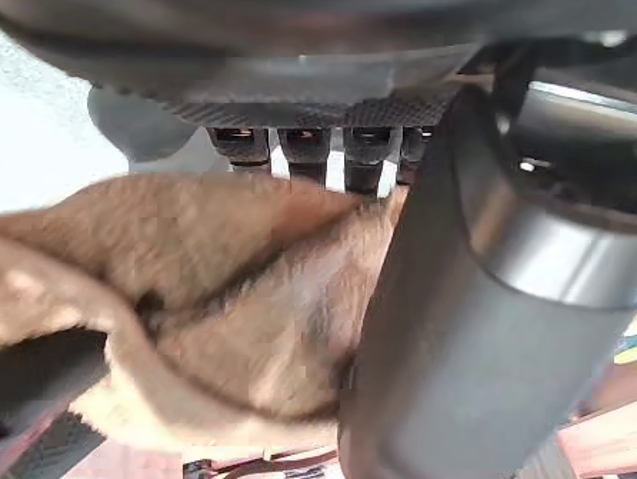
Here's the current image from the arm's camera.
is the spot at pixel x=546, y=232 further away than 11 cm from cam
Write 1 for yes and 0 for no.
0
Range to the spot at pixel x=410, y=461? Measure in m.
Approximately 0.092 m.
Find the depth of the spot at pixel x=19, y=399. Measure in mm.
Depth: 128 mm.
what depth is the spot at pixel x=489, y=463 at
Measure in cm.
About 8.6 cm.
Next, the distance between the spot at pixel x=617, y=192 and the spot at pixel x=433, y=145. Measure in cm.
Straight line: 2.8 cm.
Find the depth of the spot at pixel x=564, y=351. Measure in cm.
That's 6.3 cm.
